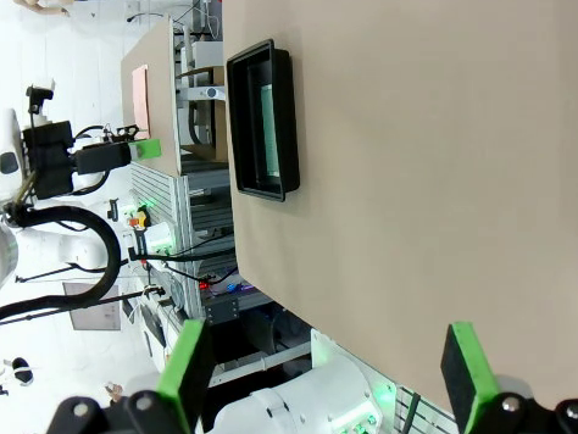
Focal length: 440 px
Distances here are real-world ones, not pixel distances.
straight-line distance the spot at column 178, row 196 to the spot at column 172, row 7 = 224 cm
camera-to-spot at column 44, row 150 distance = 45 cm
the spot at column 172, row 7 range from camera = 311 cm
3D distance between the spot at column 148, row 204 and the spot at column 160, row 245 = 46 cm
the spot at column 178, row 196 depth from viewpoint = 161 cm
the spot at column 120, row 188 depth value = 284 cm
